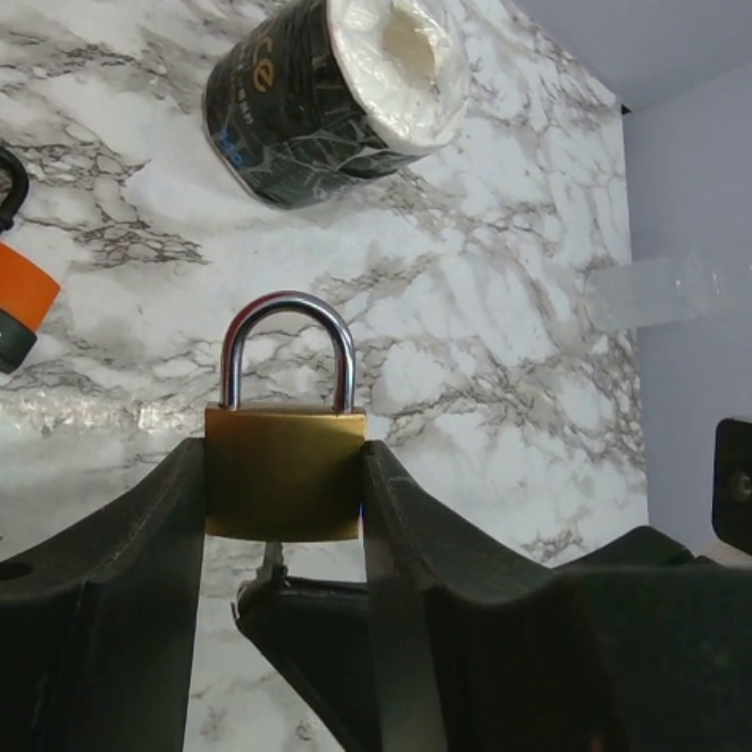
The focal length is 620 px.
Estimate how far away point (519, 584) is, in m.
0.069
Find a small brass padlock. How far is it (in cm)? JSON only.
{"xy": [284, 475], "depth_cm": 14.1}
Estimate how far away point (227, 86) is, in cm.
32.0
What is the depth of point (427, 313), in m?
0.450
